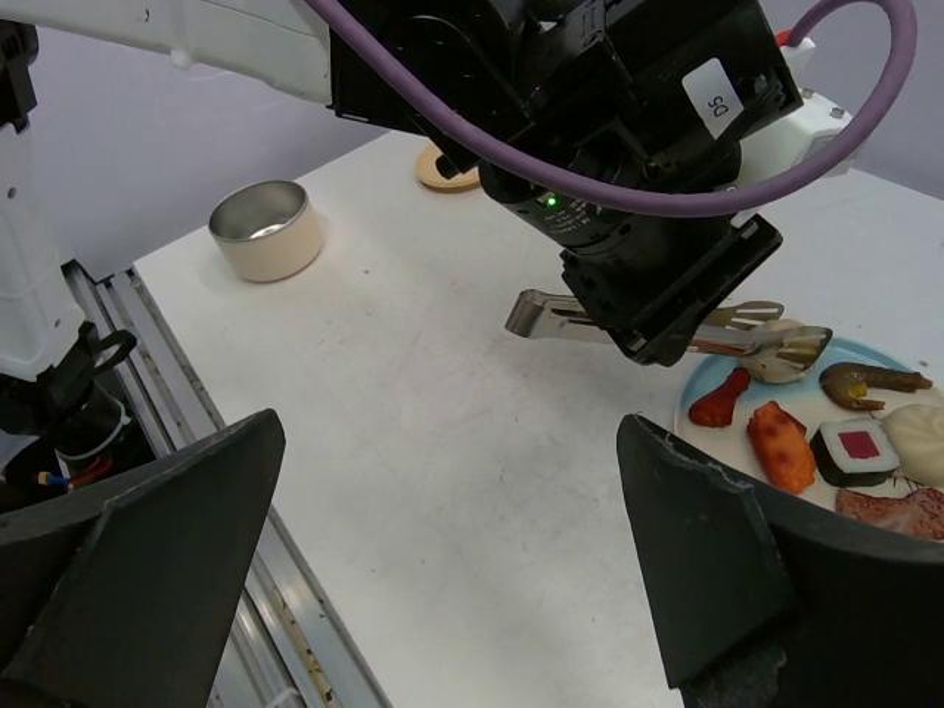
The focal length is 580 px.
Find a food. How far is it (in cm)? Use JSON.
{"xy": [778, 435], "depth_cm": 41.4}
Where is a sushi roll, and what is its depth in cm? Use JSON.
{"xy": [853, 450], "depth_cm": 39.4}
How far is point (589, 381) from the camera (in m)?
0.507
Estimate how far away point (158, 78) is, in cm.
68.2
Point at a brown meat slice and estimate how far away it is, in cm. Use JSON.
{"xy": [916, 515], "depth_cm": 37.5}
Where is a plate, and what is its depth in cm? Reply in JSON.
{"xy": [801, 398], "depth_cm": 45.9}
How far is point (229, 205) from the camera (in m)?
0.671
